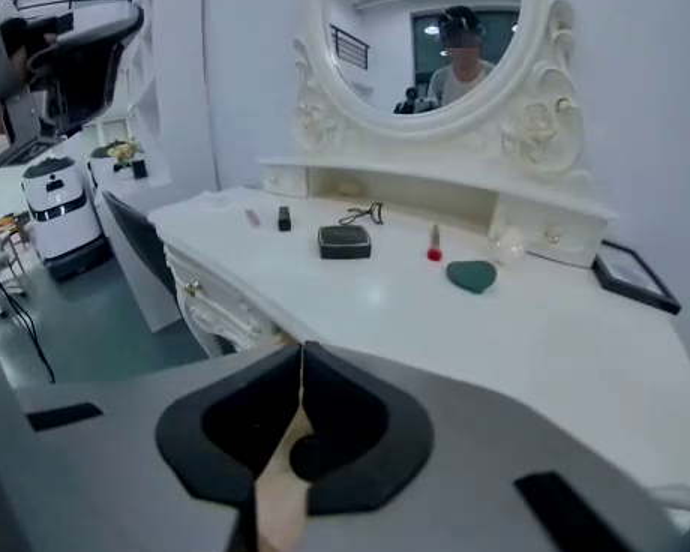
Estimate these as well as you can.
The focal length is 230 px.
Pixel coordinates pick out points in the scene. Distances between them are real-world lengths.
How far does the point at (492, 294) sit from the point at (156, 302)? 133.5 cm.
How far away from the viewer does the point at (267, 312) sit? 21.5 cm.
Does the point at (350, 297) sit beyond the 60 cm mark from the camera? No.
